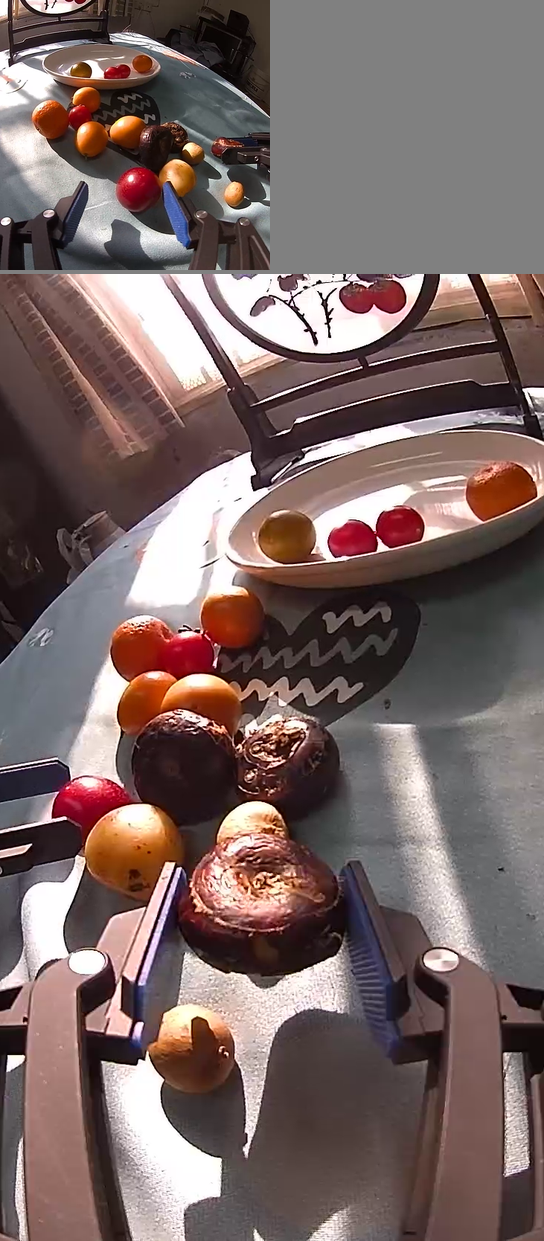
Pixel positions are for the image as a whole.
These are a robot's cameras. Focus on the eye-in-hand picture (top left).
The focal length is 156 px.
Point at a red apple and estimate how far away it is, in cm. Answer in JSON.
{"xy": [139, 190], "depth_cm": 11.7}
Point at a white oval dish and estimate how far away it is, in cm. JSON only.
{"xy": [64, 77], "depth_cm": 21.5}
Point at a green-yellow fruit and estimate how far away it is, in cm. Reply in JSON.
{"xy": [80, 69], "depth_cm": 23.3}
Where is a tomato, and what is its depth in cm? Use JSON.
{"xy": [79, 116], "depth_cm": 18.1}
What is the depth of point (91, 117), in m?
0.19
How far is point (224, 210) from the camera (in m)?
0.14
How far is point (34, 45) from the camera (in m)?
0.38
